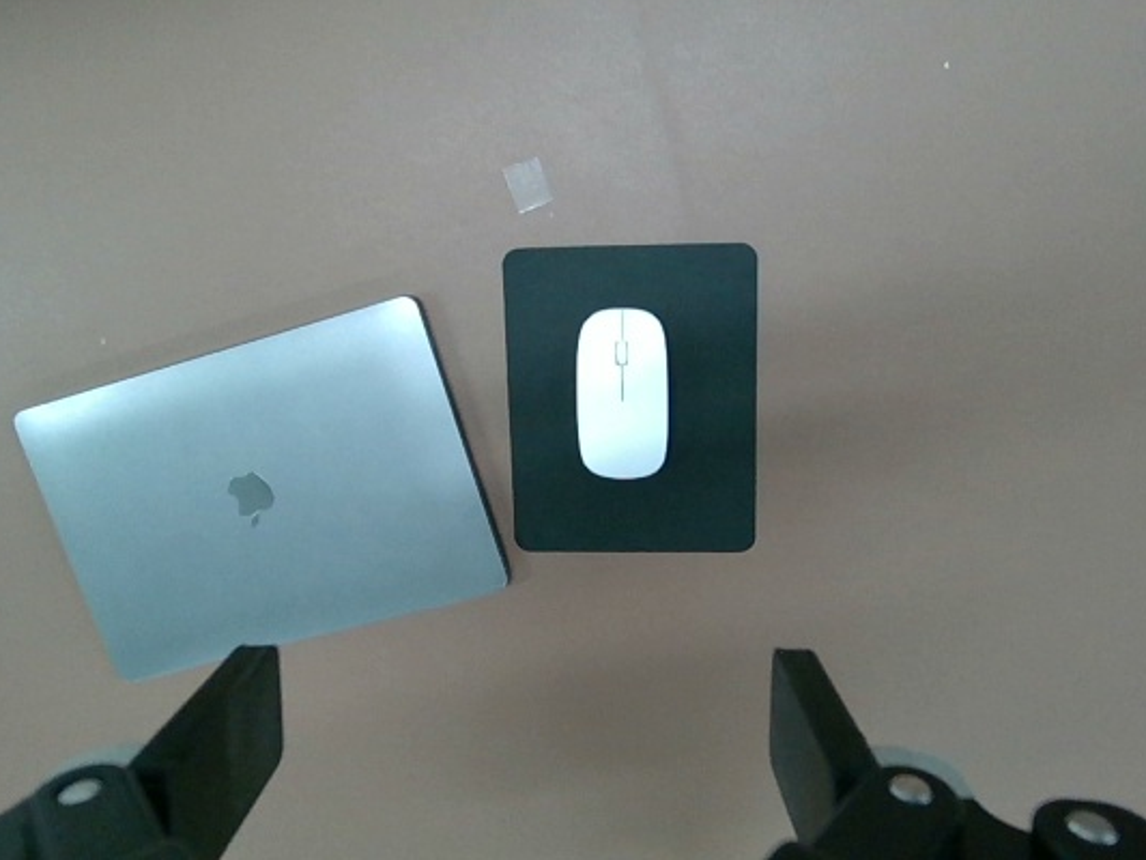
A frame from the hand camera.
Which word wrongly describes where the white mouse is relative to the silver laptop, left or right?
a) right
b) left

b

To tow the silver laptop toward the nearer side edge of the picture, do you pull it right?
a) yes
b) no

b

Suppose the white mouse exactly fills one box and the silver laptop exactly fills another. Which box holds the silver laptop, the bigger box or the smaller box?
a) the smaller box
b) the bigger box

b

